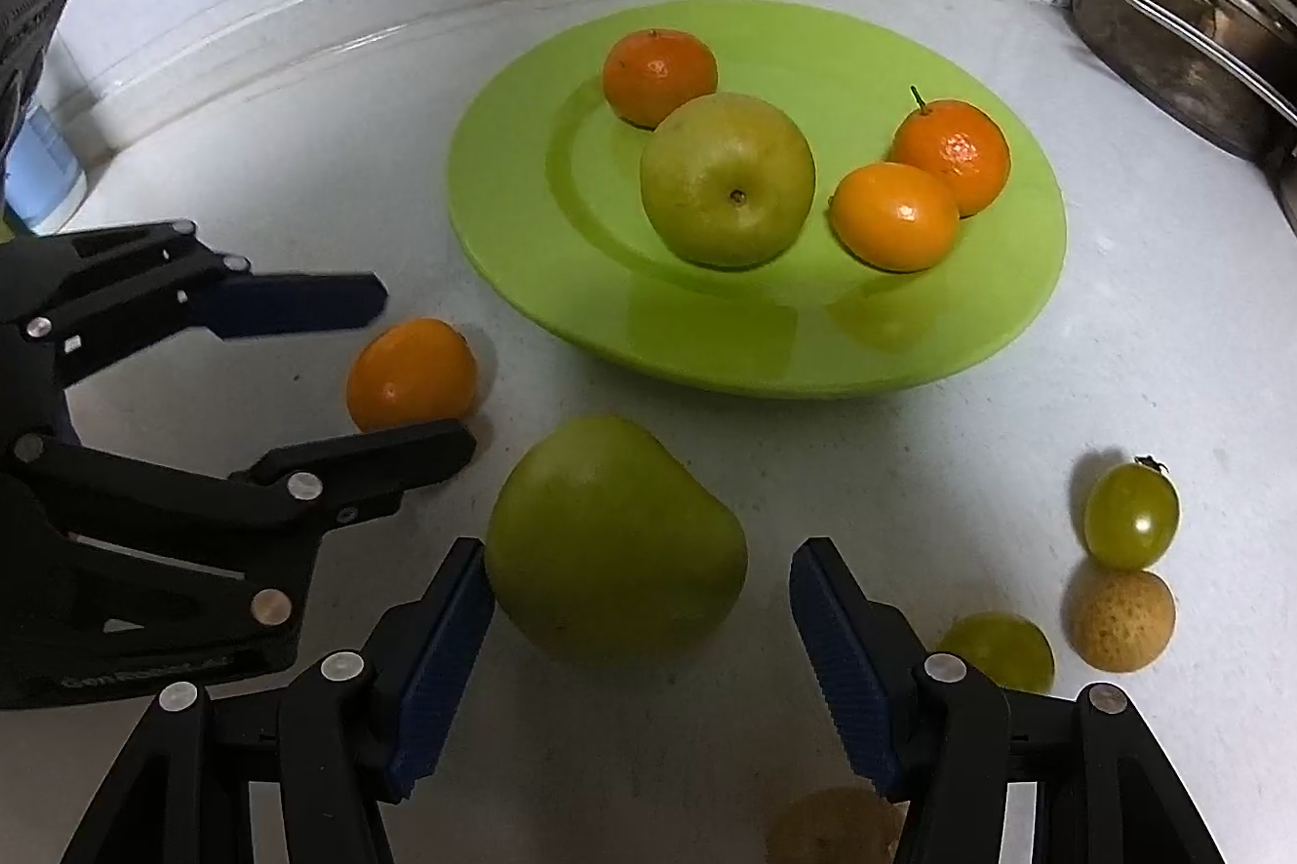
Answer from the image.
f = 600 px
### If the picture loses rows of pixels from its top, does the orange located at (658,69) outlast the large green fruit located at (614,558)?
no

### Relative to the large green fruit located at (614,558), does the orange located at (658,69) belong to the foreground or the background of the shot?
the background

